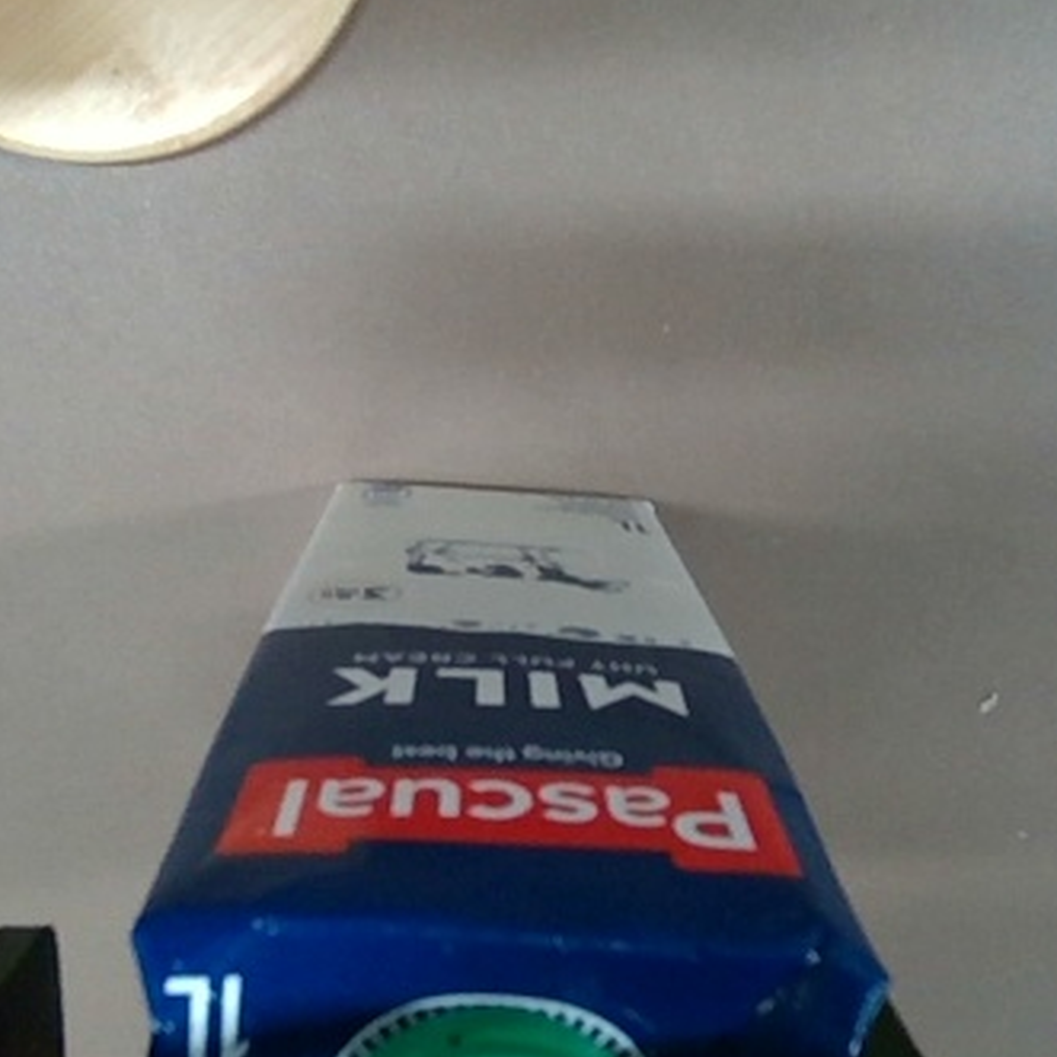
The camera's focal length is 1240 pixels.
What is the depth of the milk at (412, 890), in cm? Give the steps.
True span ~ 6.7 cm
Endpoints: (156, 883), (848, 902)
Span in pixels = sqrt((848 - 156)**2 + (902 - 883)**2) = 692 px
Distance from the camera = focal length * true span / span in pixels = 1240 * 6.7 / 692 = 12.0 cm
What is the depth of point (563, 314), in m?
0.284
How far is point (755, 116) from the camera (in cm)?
27.4
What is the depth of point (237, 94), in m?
0.261
